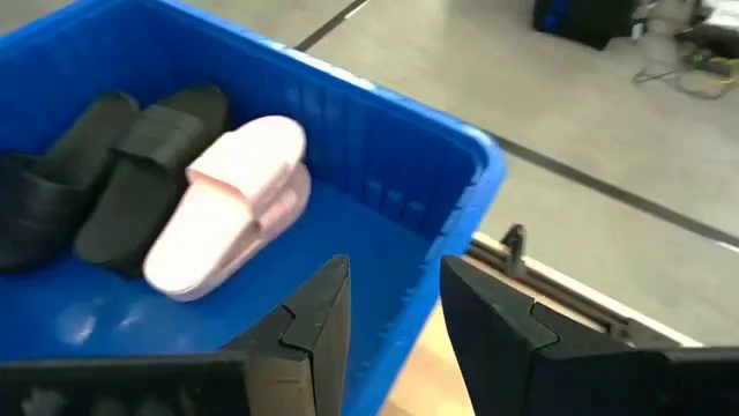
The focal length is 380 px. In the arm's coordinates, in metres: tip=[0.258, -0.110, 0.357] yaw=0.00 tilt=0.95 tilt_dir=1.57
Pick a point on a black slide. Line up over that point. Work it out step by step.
Black slide: at (180, 125)
Where the gripper would land: (383, 376)
Gap right in the picture ≈ -0.238 m
Gap up in the picture ≈ 0.292 m
Picture right, in the arm's axes = (cos(yaw), sin(yaw)) = (cos(0.00), sin(0.00)) = (1.000, 0.000)
Picture up, in the arm's axes = (-sin(yaw), cos(yaw)) = (0.000, 1.000)
Move = gap right × picture right + gap up × picture up = -0.238 × (1.000, 0.000) + 0.292 × (0.000, 1.000) = (-0.238, 0.292) m
New position = tip + move = (0.258, -0.110) + (-0.238, 0.292) = (0.020, 0.182) m
Distance to move = √((-0.238)² + 0.292²) = 0.377 m
Lined up before moving (within 0.02 m)? 0.377 ≥ 0.02, so no
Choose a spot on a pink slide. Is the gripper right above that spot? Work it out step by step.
Pink slide: at (245, 200)
Where the gripper would land: (383, 376)
Gap right in the picture ≈ -0.151 m
Gap up in the picture ≈ 0.201 m
Picture right, in the arm's axes = (cos(yaw), sin(yaw)) = (cos(0.00), sin(0.00)) = (1.000, 0.000)
Picture up, in the arm's axes = (-sin(yaw), cos(yaw)) = (0.000, 1.000)
Move = gap right × picture right + gap up × picture up = -0.151 × (1.000, 0.000) + 0.201 × (0.000, 1.000) = (-0.151, 0.201) m
New position = tip + move = (0.258, -0.110) + (-0.151, 0.201) = (0.107, 0.091) m
Distance to move = √((-0.151)² + 0.201²) = 0.251 m
Lined up (within 0.02 m)? 0.251 ≥ 0.02, so no
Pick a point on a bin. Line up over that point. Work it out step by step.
Bin: at (407, 168)
Where the gripper would land: (383, 376)
Gap right in the picture ≈ 0.038 m
Gap up in the picture ≈ 0.243 m
Picture right, in the arm's axes = (cos(yaw), sin(yaw)) = (cos(0.00), sin(0.00)) = (1.000, 0.000)
Picture up, in the arm's axes = (-sin(yaw), cos(yaw)) = (0.000, 1.000)
Move = gap right × picture right + gap up × picture up = 0.038 × (1.000, 0.000) + 0.243 × (0.000, 1.000) = (0.038, 0.243) m
New position = tip + move = (0.258, -0.110) + (0.038, 0.243) = (0.296, 0.133) m
Distance to move = √(0.038² + 0.243²) = 0.246 m
Lined up before moving (within 0.02 m)? 0.246 ≥ 0.02, so no
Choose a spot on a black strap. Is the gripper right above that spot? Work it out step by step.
Black strap: at (157, 142)
Where the gripper would land: (383, 376)
Gap right in the picture ≈ -0.259 m
Gap up in the picture ≈ 0.264 m
Picture right, in the arm's axes = (cos(yaw), sin(yaw)) = (cos(0.00), sin(0.00)) = (1.000, 0.000)
Picture up, in the arm's axes = (-sin(yaw), cos(yaw)) = (0.000, 1.000)
Move = gap right × picture right + gap up × picture up = -0.259 × (1.000, 0.000) + 0.264 × (0.000, 1.000) = (-0.259, 0.264) m
New position = tip + move = (0.258, -0.110) + (-0.259, 0.264) = (-0.001, 0.154) m
Distance to move = √((-0.259)² + 0.264²) = 0.370 m
Lined up (within 0.02 m)? 0.370 ≥ 0.02, so no
